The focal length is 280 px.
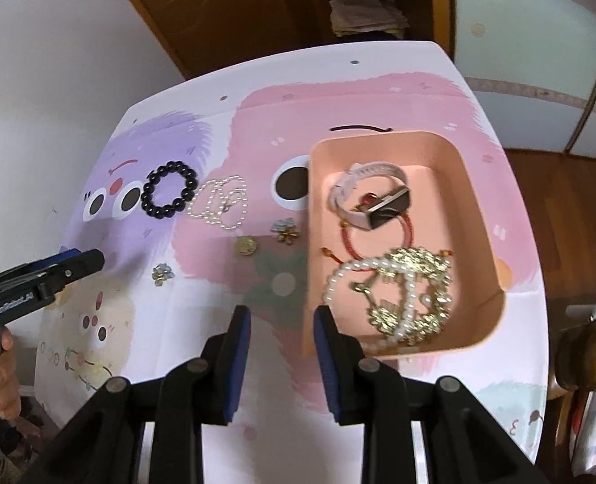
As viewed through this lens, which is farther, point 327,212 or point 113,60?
point 113,60

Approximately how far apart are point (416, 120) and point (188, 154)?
0.297 meters

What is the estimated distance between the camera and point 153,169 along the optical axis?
0.352m

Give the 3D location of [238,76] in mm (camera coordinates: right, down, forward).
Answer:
(-100, -290, 405)

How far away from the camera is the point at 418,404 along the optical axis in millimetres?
65

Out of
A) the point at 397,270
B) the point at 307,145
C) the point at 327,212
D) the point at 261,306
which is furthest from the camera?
the point at 307,145

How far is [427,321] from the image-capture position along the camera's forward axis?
0.177m

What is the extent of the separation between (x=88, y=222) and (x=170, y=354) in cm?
29.7

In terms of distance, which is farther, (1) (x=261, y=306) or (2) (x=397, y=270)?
(1) (x=261, y=306)

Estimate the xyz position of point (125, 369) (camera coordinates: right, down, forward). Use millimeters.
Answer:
(-184, 139, 229)

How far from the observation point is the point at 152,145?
384 mm

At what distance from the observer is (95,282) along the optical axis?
0.961ft

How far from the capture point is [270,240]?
9.83 inches

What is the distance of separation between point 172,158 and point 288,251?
24.0cm

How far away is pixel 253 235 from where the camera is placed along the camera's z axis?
0.842 feet

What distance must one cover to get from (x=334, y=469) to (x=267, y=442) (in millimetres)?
58

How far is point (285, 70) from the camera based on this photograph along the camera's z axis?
0.375 m

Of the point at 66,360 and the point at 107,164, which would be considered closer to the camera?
the point at 66,360

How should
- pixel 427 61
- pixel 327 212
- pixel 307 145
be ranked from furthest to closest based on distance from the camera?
pixel 427 61 > pixel 307 145 > pixel 327 212

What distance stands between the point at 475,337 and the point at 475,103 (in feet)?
0.938

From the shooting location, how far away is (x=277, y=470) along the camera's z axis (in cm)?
15.9

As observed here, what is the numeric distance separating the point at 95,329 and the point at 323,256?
0.294 metres

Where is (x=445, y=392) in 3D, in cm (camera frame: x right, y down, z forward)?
(4.4, 4.4, 6.3)
